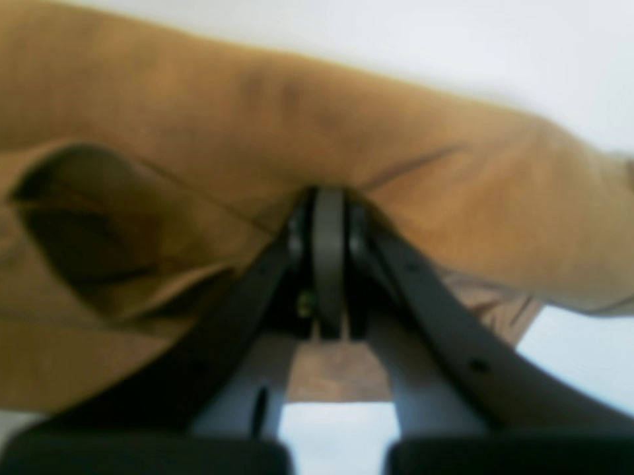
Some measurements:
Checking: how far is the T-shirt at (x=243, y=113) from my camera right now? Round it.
About 4 in from the camera.
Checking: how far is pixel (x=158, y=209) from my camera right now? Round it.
About 5 in from the camera.
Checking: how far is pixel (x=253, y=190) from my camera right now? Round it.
About 5 in from the camera.
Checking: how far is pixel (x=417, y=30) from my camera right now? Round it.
About 4 in from the camera.
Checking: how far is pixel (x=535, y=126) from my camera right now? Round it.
About 5 in from the camera.
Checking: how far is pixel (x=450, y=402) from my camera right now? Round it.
About 2 in from the camera.
